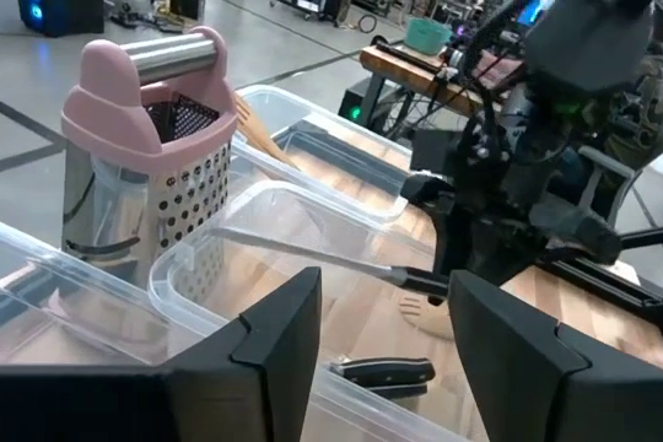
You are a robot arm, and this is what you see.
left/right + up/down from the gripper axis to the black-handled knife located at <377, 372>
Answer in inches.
right: 0.5 in / down: 8.1 in
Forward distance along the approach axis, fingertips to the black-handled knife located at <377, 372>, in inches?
8.2 in
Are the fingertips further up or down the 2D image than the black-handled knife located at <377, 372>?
up
